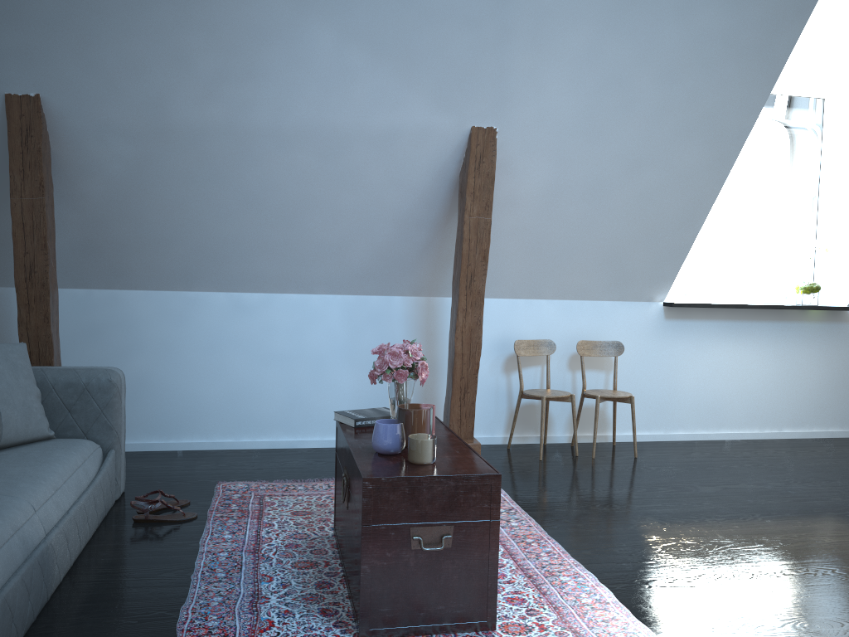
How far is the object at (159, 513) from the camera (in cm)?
317.0
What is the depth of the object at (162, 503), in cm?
331.7
